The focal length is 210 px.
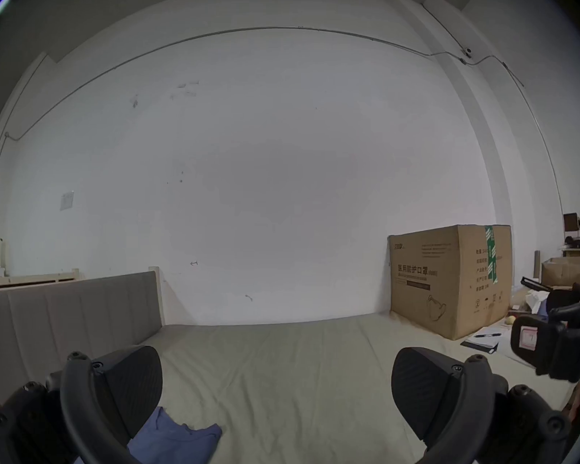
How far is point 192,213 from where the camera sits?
1224 millimetres

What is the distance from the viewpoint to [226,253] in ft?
3.975

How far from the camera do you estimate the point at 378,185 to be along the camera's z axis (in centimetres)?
132.1

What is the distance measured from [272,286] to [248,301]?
0.569 ft

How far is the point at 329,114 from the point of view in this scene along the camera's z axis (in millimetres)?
1360

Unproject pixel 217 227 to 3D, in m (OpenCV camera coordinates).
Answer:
(-0.445, -0.031, 1.226)

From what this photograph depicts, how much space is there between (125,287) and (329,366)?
98.9 centimetres

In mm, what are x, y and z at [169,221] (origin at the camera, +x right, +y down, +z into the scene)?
(-790, -79, 1206)

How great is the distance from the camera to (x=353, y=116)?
136.9cm

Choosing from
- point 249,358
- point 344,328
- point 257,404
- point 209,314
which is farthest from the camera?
point 209,314

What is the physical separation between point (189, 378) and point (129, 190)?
135.6 centimetres

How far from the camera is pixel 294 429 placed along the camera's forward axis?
1.075ft

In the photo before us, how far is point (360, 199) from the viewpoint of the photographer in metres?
1.303

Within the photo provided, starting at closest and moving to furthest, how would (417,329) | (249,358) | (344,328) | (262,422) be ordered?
1. (262,422)
2. (249,358)
3. (417,329)
4. (344,328)

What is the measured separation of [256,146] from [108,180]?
123.3 cm

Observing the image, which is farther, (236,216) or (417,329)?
(236,216)

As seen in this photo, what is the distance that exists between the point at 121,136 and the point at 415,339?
8.021ft

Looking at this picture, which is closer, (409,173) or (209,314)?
(209,314)

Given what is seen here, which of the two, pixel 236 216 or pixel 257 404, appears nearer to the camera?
pixel 257 404

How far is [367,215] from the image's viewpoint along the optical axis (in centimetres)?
129.6

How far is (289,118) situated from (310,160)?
37.1 centimetres

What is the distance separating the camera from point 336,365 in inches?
24.91

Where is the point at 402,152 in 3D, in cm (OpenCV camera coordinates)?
(85.4, -61.1, 136.1)
